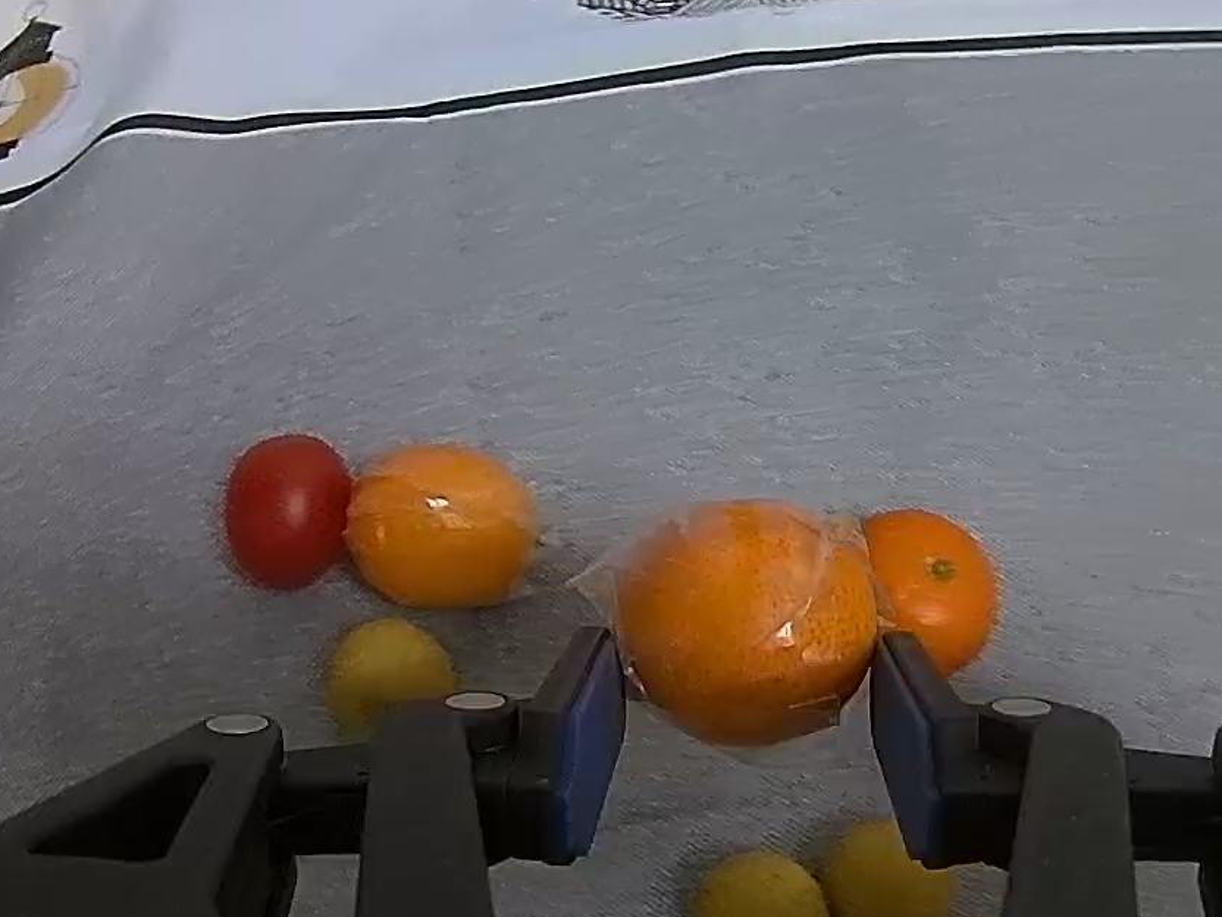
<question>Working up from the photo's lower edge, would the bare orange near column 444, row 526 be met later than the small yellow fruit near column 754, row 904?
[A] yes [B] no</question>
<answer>A</answer>
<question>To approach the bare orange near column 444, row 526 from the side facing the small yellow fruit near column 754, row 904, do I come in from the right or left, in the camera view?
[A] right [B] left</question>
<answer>A</answer>
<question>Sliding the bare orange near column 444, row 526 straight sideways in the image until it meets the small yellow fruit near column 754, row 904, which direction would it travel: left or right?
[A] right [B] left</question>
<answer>A</answer>
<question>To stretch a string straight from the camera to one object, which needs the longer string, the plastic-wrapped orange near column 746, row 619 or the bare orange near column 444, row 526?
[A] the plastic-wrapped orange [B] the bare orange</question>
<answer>B</answer>
